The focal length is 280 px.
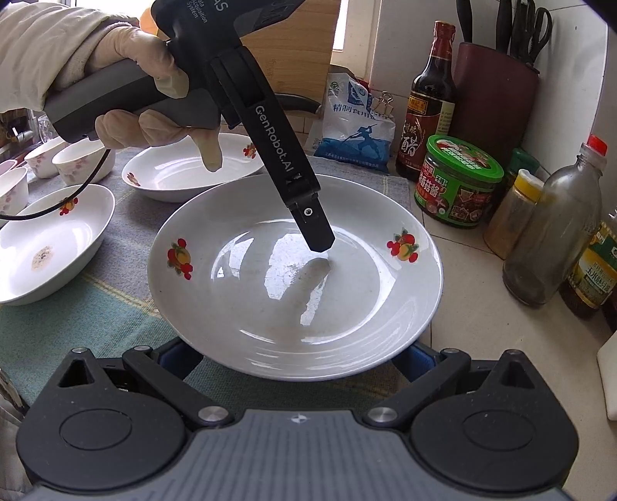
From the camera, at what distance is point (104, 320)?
17.5cm

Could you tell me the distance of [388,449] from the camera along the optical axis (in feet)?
0.145

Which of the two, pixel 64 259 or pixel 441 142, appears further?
pixel 441 142

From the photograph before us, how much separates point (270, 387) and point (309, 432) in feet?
0.375

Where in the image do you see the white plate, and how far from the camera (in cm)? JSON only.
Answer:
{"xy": [293, 277], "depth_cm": 17.4}

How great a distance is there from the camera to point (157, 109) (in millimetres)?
149

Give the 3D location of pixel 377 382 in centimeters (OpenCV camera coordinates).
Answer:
(4.8, 7.5, 16.3)

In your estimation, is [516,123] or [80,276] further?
[516,123]

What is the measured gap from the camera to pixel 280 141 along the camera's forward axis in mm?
129

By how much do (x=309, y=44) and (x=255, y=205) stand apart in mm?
358

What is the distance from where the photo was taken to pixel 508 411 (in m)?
0.046

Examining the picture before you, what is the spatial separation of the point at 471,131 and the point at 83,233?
0.495m

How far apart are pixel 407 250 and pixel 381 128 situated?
0.957 feet

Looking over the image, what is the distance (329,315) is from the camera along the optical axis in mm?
154

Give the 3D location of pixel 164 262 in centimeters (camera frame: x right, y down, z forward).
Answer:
(-7.4, 0.1, 14.8)

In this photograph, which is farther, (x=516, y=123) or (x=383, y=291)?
(x=516, y=123)

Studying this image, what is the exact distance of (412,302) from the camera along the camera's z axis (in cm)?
13.7

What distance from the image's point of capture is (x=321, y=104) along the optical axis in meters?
0.412
